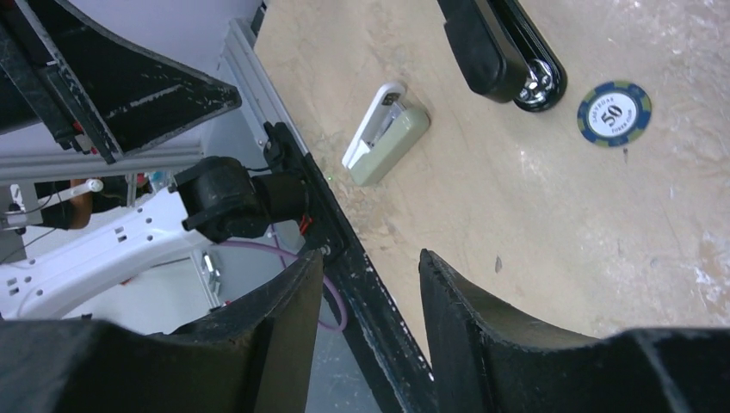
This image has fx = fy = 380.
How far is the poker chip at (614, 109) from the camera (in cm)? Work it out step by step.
Real size: about 4.0 cm
Edges: (614, 81), (614, 146)
Apparent size = 146 - 81 = 65 px
Depth = focal length * real size / apparent size = 380 * 4.0 / 65 = 23.4 cm
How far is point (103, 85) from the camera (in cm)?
19.1
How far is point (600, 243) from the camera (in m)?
0.250
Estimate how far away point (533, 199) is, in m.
0.278
